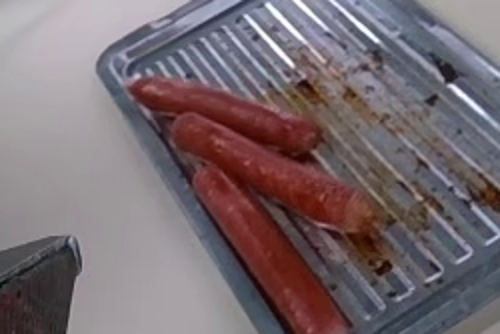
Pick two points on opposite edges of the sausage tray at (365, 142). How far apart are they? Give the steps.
Real span ≈ 13.9 cm
Endpoints: (205, 243), (491, 64)
Span in the image = sqrt((491 - 205)^2 + (243 - 64)^2) = 337 px
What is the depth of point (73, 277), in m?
0.10
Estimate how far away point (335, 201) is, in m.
0.29
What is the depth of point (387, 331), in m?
0.26
